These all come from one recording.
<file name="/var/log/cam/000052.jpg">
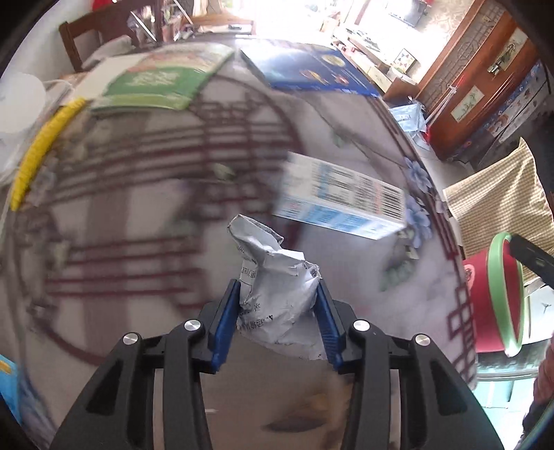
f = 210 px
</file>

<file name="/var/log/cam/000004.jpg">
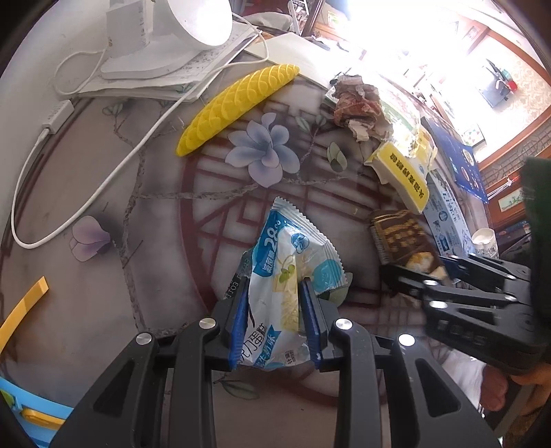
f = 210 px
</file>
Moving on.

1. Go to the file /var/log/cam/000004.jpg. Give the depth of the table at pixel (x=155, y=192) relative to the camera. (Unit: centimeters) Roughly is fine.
15 cm
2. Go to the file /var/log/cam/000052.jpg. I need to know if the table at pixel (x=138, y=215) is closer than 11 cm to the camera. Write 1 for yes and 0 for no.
0
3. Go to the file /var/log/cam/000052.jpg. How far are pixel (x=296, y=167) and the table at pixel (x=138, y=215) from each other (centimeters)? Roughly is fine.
15 cm
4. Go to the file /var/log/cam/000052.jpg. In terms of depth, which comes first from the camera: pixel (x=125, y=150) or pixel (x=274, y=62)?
pixel (x=125, y=150)
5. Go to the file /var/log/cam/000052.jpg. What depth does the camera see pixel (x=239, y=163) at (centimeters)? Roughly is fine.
21 cm
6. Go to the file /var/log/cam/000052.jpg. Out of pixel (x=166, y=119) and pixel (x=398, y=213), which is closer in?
pixel (x=398, y=213)
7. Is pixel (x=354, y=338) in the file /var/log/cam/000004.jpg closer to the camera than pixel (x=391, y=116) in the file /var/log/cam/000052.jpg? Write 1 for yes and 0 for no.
1
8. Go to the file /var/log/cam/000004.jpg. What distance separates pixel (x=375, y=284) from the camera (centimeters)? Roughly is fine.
17 cm
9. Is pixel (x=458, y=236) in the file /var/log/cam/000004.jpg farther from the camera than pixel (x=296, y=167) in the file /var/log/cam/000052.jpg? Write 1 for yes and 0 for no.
1
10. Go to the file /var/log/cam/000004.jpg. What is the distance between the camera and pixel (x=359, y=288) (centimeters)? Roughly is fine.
17 cm
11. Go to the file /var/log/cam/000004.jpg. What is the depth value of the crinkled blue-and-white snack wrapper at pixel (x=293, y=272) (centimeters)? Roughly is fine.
10 cm
